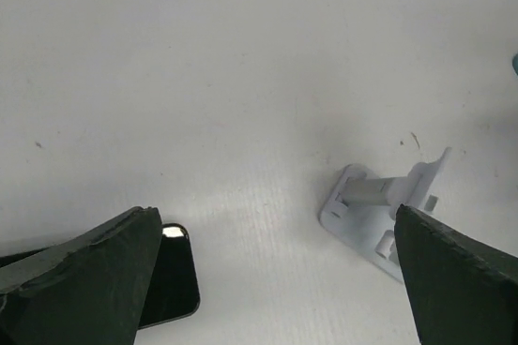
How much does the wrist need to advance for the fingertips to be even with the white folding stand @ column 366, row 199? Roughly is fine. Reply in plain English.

To be level with the white folding stand @ column 366, row 199, the gripper must still advance 90 millimeters.

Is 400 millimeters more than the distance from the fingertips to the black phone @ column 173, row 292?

yes

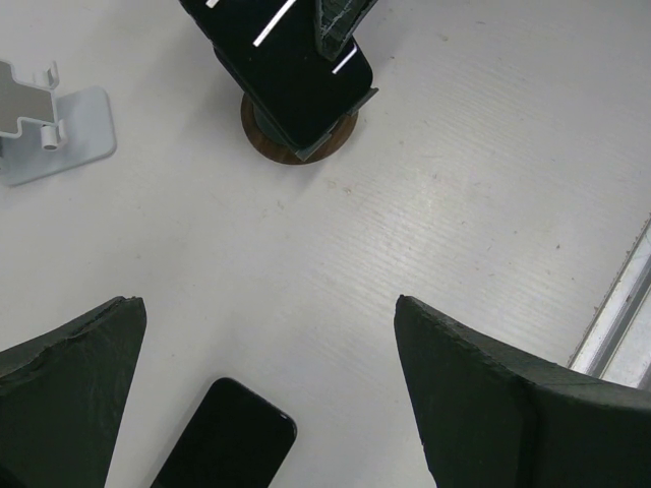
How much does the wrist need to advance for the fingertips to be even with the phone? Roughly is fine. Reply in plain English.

To be level with the phone, the gripper must still advance 14 millimeters.

